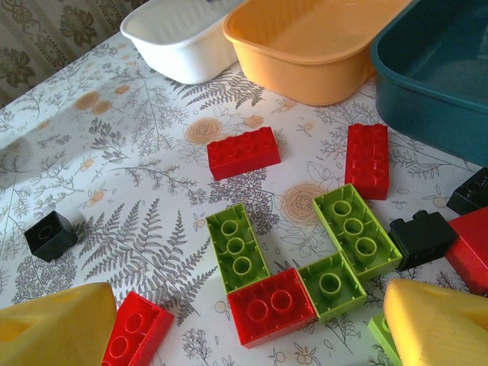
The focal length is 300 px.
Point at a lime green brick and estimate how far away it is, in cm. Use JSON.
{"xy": [354, 230], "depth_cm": 21.0}
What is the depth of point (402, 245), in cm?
17.8
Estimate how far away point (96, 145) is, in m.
0.358
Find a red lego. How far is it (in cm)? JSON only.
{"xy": [249, 152], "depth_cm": 26.7}
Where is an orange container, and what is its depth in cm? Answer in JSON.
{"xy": [302, 49], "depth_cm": 36.6}
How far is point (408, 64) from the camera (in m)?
0.296
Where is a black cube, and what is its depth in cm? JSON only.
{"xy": [51, 236], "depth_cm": 26.0}
